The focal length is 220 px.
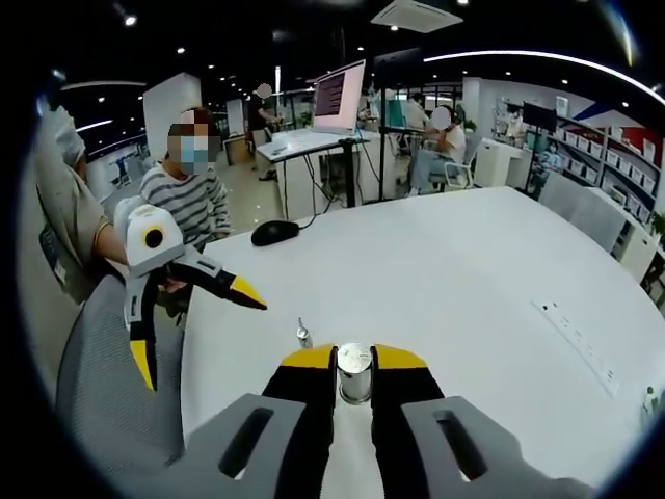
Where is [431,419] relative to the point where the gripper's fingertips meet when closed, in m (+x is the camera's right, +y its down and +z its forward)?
(0.020, -0.014, -0.080)

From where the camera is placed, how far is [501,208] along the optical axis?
592 mm

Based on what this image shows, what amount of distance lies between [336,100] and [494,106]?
5.279m

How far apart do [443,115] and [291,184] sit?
1.696 metres

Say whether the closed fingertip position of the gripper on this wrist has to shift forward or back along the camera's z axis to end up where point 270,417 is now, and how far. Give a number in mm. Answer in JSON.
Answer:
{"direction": "back", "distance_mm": 78}

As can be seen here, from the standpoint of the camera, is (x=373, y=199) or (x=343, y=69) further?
(x=373, y=199)

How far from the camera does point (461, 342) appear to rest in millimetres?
250

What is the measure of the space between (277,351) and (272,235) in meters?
0.271

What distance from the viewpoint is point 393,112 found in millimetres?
1513

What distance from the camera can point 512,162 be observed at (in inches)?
98.54

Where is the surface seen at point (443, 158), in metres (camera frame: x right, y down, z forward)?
(0.920, -0.884, 1.841)

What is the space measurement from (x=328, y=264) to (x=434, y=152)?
2011 mm

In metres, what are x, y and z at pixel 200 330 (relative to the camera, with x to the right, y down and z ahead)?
(-0.235, 0.127, 0.275)

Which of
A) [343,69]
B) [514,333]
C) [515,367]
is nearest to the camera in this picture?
[515,367]

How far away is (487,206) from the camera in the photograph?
60.2 centimetres

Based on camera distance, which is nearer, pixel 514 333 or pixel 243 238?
pixel 514 333

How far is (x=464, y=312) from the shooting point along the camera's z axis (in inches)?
11.45

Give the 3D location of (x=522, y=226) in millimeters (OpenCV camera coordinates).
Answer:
(521, -73, 500)

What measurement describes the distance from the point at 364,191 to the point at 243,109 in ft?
15.485

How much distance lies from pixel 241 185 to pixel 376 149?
2482 millimetres

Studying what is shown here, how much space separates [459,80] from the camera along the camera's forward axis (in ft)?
12.664

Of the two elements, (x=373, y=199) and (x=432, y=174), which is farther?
(x=373, y=199)

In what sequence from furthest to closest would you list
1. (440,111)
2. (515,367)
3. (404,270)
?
(440,111)
(404,270)
(515,367)

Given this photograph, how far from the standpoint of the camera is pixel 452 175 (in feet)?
6.055

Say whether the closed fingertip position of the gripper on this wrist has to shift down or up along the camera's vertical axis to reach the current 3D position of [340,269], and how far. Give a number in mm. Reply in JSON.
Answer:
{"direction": "up", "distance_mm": 28}

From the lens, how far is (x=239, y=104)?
4.273 meters

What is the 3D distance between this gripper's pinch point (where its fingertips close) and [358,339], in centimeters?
15.6
